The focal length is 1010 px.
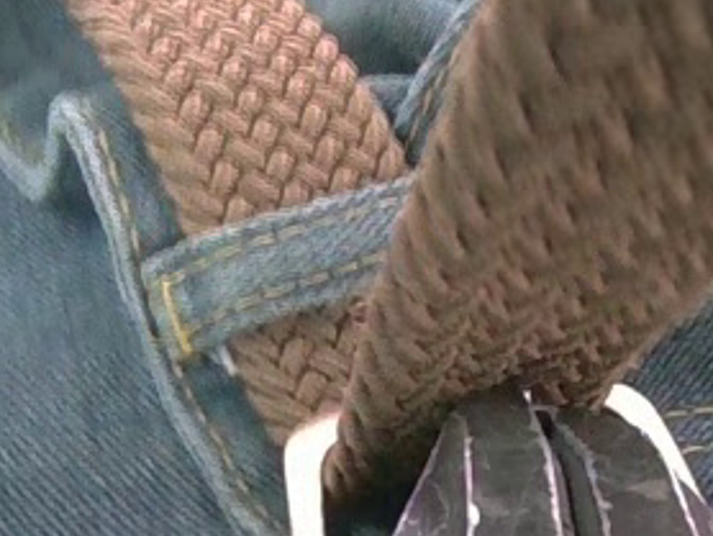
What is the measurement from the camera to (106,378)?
0.394 ft

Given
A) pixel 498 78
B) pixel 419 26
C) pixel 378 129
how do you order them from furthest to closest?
pixel 419 26
pixel 378 129
pixel 498 78

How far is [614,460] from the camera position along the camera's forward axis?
3.03 inches

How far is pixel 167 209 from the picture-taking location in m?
0.114

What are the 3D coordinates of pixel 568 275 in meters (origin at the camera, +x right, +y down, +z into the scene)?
(0.014, 0.001, 0.067)

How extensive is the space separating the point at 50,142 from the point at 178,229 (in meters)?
0.027

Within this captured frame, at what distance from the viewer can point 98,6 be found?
0.403ft

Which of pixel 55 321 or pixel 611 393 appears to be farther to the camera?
pixel 55 321

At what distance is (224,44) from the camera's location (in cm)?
12.1

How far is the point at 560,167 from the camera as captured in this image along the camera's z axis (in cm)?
6.1

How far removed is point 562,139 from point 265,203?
0.056m

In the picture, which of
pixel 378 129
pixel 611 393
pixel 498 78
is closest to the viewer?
pixel 498 78

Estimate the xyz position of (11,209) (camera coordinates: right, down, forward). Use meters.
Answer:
(-0.046, -0.008, 0.140)

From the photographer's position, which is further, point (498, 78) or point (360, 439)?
point (360, 439)

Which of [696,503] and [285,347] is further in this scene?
[285,347]

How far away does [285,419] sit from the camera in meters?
0.105

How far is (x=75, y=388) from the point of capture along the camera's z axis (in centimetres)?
11.9

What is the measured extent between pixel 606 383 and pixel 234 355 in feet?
0.131

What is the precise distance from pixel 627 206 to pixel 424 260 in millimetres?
14

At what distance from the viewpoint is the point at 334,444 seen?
98 millimetres

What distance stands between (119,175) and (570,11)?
0.071m

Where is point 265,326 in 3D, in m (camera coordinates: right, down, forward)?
(-0.009, 0.006, 0.108)

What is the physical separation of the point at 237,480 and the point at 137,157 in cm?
3.8
